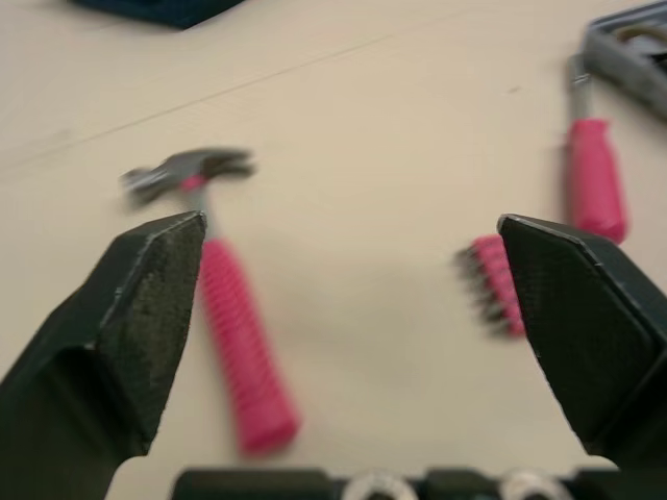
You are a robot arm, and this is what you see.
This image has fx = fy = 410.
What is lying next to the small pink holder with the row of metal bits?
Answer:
A tool with a smooth pink handle
Which one is closer to the lens, the hammer near (x=224, y=332) or the surface at (x=393, y=482), in this image?
Answer:
That would be the surface at (x=393, y=482).
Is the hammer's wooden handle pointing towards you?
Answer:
It points towards me, but it's pink, not wooden.
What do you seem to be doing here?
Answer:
Probably reaching for a tool on the table
